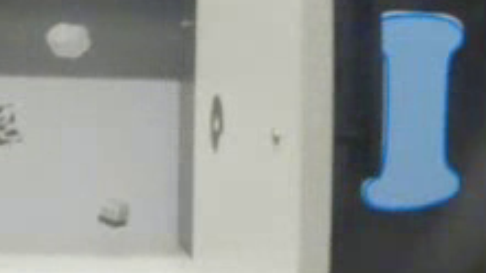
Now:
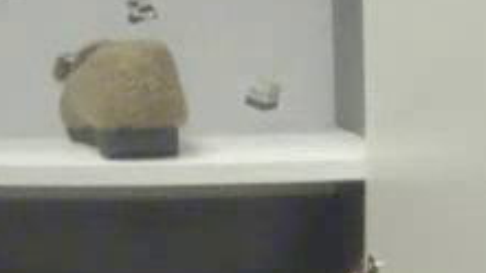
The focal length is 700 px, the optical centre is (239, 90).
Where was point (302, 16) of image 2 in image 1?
[150, 145]
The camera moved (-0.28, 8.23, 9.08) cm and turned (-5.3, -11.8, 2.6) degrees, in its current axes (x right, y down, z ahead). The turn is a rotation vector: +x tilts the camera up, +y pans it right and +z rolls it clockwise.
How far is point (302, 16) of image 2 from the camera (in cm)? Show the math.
In image 1: (150, 145)
Lens distortion: too large to triangulate
Estimated depth ≈ 73.2 cm
